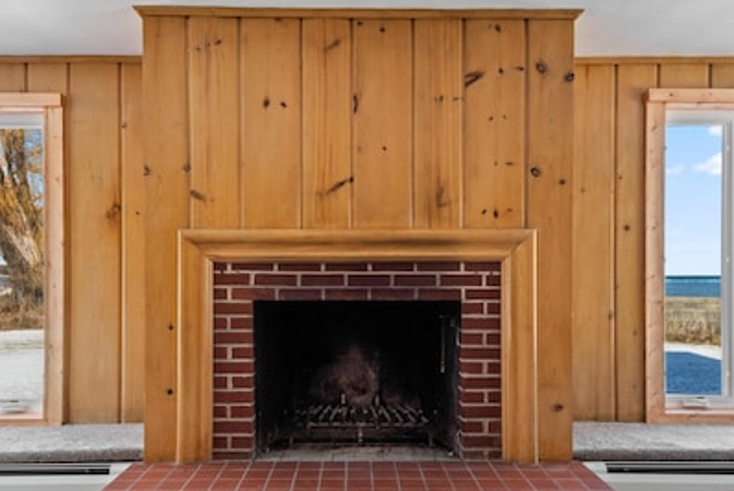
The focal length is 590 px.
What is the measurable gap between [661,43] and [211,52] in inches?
88.7

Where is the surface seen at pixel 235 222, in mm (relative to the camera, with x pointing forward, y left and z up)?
(2604, 585, 97)

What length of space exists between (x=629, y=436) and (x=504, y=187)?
1431mm

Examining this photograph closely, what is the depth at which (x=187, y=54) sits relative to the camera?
2646 mm

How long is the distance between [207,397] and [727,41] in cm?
311

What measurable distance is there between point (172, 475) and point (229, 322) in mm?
679

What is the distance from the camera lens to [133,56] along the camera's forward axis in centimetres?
328

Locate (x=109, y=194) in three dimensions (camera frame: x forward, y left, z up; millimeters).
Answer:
(3240, 1419, 273)

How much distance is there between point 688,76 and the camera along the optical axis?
3.35m

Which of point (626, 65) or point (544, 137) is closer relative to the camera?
point (544, 137)

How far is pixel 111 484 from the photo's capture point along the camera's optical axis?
2258 mm

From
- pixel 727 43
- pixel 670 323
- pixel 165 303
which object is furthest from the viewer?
pixel 670 323

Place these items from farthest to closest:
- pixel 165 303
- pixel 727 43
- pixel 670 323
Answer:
pixel 670 323 → pixel 727 43 → pixel 165 303

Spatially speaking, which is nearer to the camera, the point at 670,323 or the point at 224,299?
the point at 224,299

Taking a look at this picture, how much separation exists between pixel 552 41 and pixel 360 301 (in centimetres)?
146

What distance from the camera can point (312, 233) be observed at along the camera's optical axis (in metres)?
2.58

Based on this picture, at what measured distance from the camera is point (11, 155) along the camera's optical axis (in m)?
3.29

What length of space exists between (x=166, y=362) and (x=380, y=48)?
5.53ft

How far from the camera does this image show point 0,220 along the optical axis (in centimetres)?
326

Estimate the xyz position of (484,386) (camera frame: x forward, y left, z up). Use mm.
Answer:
(2606, -522, -635)

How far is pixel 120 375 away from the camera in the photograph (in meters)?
3.20

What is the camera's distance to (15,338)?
326 cm

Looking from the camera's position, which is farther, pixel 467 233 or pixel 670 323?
pixel 670 323
